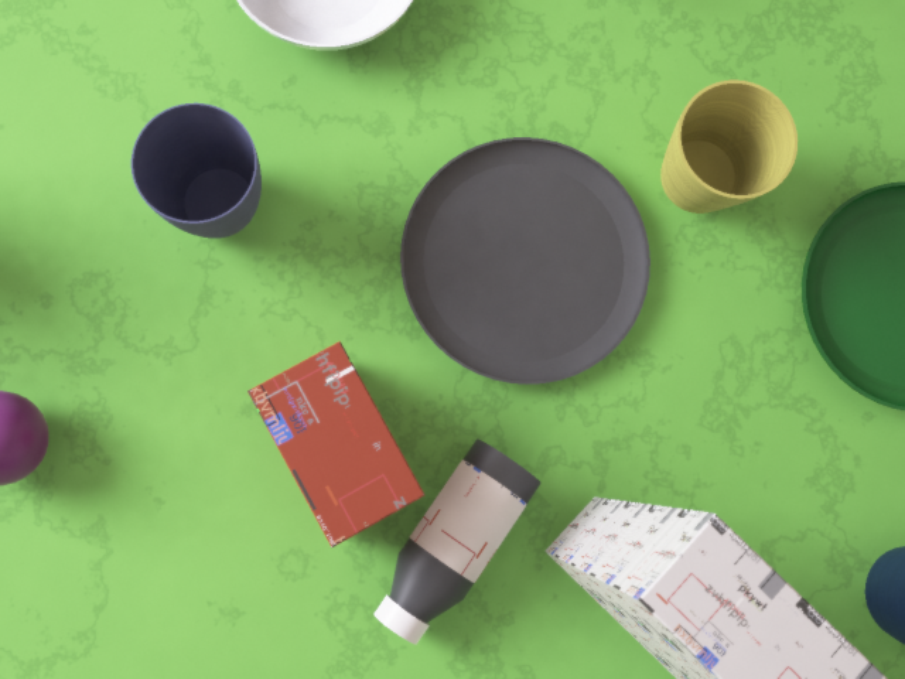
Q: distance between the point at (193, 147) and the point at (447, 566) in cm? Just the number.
29
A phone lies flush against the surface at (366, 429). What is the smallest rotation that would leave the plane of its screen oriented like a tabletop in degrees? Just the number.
0
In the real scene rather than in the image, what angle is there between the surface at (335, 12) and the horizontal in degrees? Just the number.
0
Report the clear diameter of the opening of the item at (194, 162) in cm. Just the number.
6
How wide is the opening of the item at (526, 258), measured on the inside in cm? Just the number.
15
